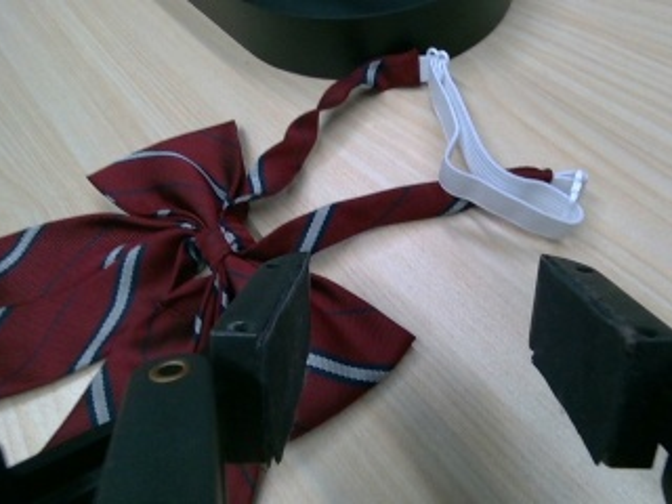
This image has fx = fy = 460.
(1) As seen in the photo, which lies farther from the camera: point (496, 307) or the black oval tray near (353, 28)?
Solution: the black oval tray near (353, 28)
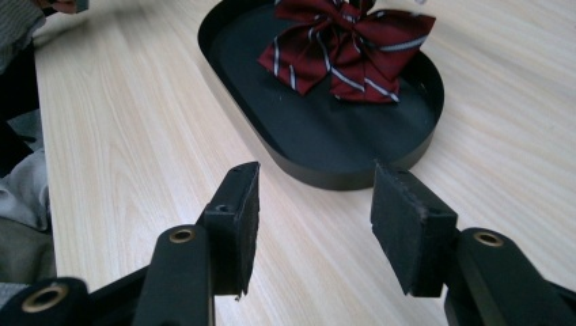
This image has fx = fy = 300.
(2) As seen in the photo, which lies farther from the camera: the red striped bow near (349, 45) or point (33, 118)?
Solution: point (33, 118)
